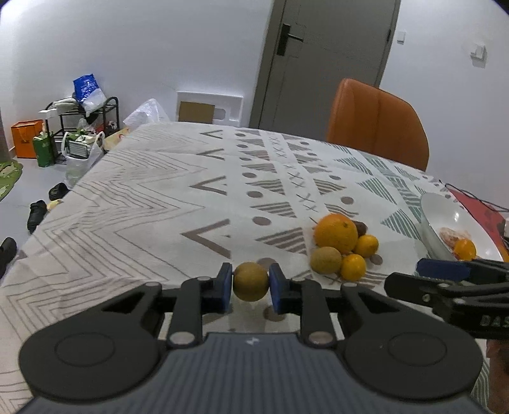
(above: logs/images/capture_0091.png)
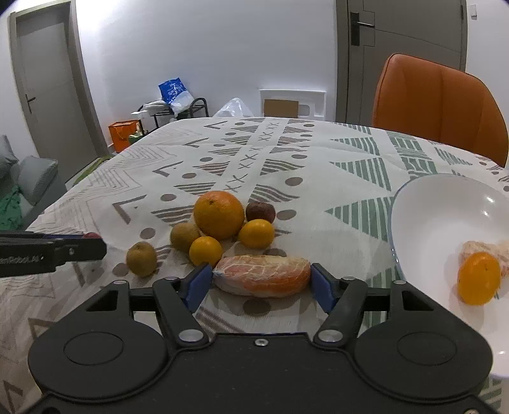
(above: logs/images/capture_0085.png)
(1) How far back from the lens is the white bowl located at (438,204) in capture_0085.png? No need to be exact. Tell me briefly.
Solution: About 18 centimeters.
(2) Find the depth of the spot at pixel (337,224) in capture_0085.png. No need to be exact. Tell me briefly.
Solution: Its depth is about 20 centimeters.
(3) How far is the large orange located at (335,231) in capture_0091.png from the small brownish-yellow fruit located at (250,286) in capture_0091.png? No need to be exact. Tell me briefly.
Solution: Looks like 11 centimeters.
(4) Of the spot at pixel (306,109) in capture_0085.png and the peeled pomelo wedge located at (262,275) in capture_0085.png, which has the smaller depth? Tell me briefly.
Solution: the peeled pomelo wedge located at (262,275) in capture_0085.png
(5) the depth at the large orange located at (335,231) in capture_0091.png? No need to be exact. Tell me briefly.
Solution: Approximately 21 centimeters.
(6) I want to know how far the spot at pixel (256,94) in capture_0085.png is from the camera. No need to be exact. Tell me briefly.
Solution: The spot at pixel (256,94) in capture_0085.png sits about 159 centimeters away.
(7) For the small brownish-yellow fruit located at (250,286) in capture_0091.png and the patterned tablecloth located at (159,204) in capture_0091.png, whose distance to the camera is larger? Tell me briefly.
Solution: The patterned tablecloth, it's more distant.
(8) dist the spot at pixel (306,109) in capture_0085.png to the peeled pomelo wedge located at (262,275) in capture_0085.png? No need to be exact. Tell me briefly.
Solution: I'd say 160 centimeters.
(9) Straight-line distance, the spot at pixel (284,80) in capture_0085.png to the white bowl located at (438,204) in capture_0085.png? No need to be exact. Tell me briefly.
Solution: It's about 155 centimeters.
